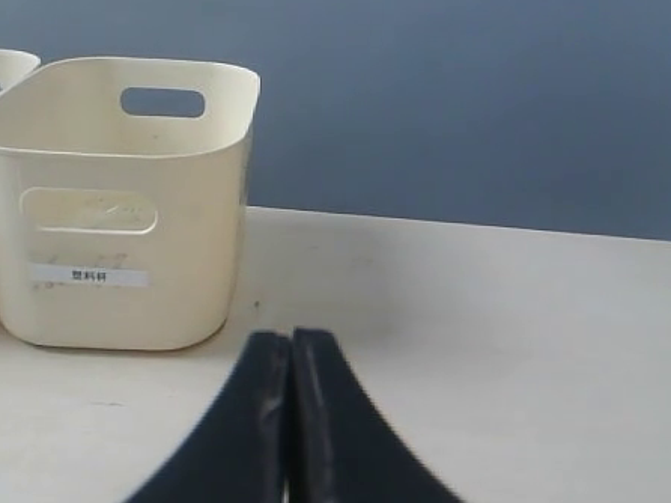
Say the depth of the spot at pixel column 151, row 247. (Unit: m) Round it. 0.44
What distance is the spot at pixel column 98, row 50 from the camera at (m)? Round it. 0.92
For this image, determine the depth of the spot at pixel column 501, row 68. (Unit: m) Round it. 0.92
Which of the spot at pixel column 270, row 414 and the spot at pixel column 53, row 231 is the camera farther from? spot at pixel column 53, row 231
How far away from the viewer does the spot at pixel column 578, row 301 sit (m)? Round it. 0.58
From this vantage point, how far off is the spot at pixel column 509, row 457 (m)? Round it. 0.43
